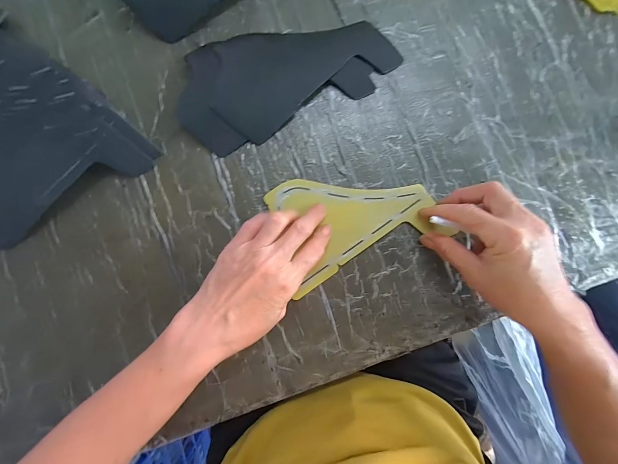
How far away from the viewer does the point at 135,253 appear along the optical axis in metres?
0.29

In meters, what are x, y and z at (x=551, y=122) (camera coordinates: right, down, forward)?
(0.248, -0.112, 0.288)

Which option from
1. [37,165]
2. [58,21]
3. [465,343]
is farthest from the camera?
[465,343]

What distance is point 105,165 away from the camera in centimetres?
28.1

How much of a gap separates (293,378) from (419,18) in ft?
1.29

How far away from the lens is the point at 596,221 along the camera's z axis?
27.7 centimetres

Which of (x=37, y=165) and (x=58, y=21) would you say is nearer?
(x=37, y=165)

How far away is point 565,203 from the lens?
281 millimetres

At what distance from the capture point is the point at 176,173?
0.29 meters

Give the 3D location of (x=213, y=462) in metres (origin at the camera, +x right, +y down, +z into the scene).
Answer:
(-0.115, 0.281, 0.342)

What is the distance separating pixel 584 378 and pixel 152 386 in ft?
1.06

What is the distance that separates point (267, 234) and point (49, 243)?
0.24 metres

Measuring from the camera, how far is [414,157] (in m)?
0.29

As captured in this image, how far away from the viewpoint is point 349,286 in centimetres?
28.8

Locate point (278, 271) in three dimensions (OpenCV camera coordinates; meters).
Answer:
(-0.025, 0.032, 0.227)

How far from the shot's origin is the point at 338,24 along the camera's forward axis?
298 millimetres

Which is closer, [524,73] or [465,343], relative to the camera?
[524,73]

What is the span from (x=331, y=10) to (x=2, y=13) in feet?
1.11

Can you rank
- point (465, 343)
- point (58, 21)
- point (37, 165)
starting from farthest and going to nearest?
1. point (465, 343)
2. point (58, 21)
3. point (37, 165)

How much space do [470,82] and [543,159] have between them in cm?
10.7

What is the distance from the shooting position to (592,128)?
0.934 ft

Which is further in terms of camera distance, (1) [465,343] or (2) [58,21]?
(1) [465,343]

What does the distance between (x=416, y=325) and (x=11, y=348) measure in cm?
41.8
